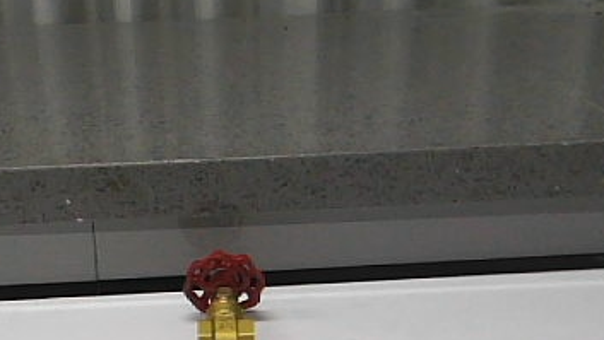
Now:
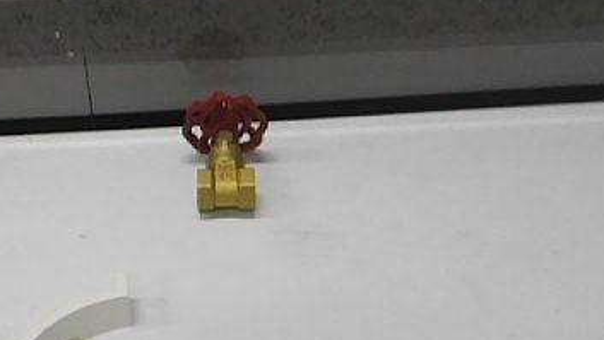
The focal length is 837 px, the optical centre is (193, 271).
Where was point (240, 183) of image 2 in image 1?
[239, 333]
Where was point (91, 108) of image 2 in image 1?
[97, 274]
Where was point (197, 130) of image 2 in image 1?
[198, 291]
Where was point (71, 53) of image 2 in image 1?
[80, 220]
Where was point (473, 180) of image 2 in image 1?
[465, 334]
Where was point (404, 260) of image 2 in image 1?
out of view
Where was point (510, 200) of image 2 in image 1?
out of view
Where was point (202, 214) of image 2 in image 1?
out of view
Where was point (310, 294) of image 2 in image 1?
out of view
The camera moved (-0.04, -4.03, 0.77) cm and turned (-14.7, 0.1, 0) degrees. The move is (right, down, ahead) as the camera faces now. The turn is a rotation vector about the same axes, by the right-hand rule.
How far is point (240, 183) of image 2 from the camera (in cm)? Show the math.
In image 1: (239, 333)
Lens distortion: small
With the camera's turn undone = (239, 333) rotated by (14.7, -0.1, 0) degrees = (238, 116)
Parallax in y = 116 − 183 = -67 px
Pixels from centre = 116 − 271 = -155 px
Depth = (focal length × move down − pixels from centre × move ahead) / parallax = (837 × (-4.03) − (-155) × 0.77) / (-67) = (-3373.11 − (-119.35)) / (-67) = -3253.76 / (-67) = 48.6 cm
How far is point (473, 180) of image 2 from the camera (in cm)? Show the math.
In image 1: (465, 334)
Lens distortion: small
With the camera's turn undone = (465, 334) rotated by (14.7, -0.1, 0) degrees = (467, 117)
Parallax in y = 117 − 180 = -63 px
Pixels from centre = 117 − 271 = -154 px
Depth = (focal length × move down − pixels from centre × move ahead) / parallax = (837 × (-4.03) − (-154) × 0.77) / (-63) = (-3373.11 − (-118.58)) / (-63) = -3254.53 / (-63) = 51.7 cm
